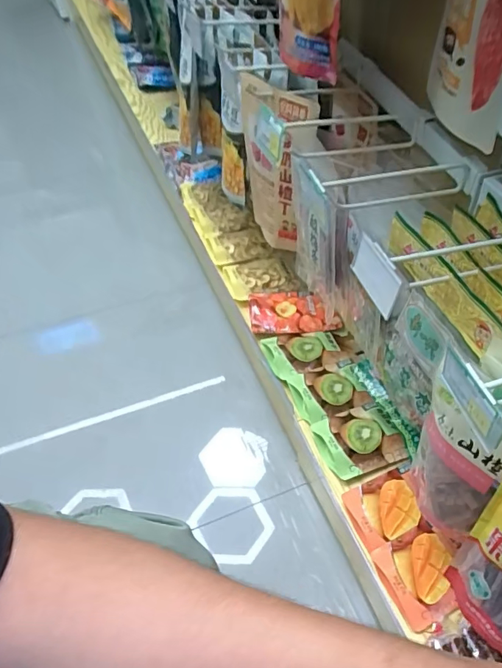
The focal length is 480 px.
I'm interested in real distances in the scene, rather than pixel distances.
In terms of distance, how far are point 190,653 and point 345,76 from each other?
796mm

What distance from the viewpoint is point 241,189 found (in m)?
0.934

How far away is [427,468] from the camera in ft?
1.563

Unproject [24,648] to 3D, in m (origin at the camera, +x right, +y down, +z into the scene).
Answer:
(-0.113, 0.162, 0.246)

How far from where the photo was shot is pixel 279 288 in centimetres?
98.1

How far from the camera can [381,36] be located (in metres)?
0.948

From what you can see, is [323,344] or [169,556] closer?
[169,556]

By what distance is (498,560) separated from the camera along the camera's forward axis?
381 millimetres

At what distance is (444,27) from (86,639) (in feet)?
2.132

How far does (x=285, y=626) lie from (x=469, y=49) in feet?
1.782

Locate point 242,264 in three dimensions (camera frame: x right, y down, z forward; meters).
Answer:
(-0.004, -0.120, 1.020)

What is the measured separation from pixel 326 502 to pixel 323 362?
0.245 meters

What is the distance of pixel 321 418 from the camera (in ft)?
2.431

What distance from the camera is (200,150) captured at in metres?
1.295

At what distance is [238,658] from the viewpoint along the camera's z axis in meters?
0.226

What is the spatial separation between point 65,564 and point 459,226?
0.522m

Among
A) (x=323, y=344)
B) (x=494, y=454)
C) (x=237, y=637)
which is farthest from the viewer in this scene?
(x=323, y=344)

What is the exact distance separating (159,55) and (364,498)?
4.902 feet

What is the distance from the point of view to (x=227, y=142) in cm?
92.4

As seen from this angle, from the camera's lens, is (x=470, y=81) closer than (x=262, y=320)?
Yes

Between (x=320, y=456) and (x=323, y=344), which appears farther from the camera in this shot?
(x=323, y=344)

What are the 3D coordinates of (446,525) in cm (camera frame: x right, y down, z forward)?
(21.9, 21.8, 48.3)

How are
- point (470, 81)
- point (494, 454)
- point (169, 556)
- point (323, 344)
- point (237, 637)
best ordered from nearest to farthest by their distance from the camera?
1. point (237, 637)
2. point (169, 556)
3. point (494, 454)
4. point (470, 81)
5. point (323, 344)
